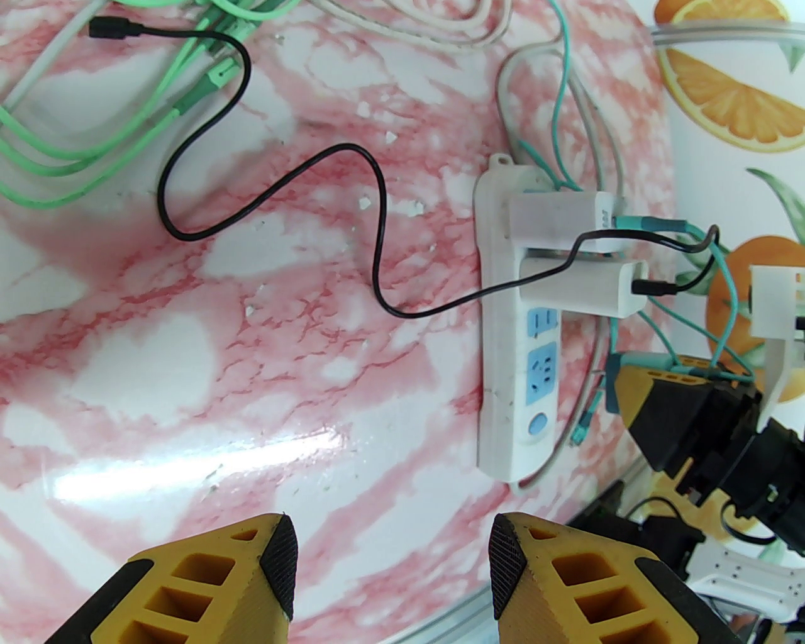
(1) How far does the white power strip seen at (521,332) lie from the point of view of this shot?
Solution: Depth: 8.7 inches.
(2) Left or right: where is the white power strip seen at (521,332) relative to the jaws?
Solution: right
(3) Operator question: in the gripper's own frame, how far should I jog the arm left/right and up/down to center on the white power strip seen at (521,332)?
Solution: Shift 3.2 inches to the right and 0.9 inches down.
